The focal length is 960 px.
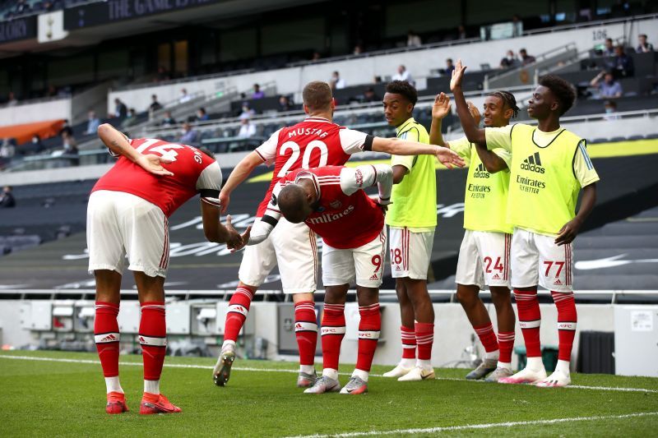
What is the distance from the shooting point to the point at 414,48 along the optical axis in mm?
28438

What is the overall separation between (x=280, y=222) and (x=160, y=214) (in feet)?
4.02

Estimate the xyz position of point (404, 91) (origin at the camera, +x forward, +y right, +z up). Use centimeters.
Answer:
(730, 57, 96)

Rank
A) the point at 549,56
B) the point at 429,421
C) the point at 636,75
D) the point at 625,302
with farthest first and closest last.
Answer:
the point at 549,56
the point at 636,75
the point at 625,302
the point at 429,421

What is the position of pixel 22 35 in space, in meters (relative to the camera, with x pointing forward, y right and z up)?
(37.34, -11.86, 7.10)

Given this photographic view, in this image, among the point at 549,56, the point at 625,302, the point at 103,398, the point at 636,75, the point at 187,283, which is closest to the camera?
the point at 103,398

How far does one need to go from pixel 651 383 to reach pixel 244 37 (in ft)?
104

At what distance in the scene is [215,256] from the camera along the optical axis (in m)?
14.7

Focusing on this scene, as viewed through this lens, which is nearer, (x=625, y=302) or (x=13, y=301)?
(x=625, y=302)

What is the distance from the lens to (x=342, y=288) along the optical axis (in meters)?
6.50

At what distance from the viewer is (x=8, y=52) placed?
4088cm

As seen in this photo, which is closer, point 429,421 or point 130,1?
point 429,421

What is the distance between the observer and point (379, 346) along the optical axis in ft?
32.7

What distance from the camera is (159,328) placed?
5.37 m

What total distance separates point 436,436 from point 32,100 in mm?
37213

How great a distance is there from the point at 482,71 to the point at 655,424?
19.9 meters

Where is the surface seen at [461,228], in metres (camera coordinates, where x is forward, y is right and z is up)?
(12.70, 1.74, -0.13)

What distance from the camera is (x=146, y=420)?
502 centimetres

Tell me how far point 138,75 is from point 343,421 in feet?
118

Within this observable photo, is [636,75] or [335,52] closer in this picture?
[636,75]

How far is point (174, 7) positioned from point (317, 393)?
28.5 meters

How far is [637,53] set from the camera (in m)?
21.1

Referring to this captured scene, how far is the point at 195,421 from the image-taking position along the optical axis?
16.3 feet
